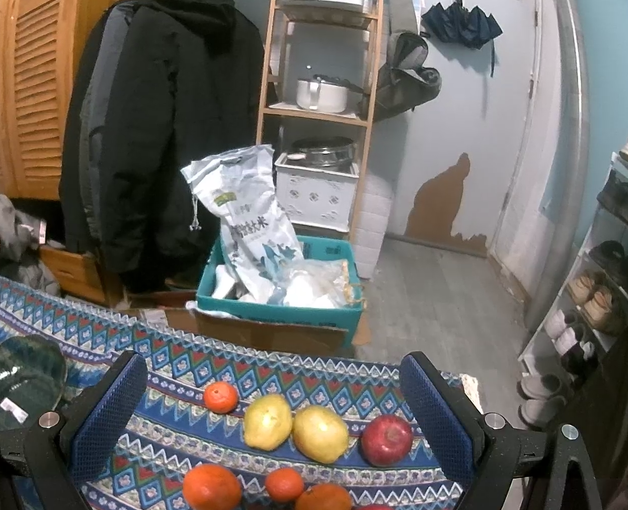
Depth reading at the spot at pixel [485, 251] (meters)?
1.737 meters

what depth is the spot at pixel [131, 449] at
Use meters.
0.289 meters

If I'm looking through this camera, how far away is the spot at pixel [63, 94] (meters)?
0.555 meters

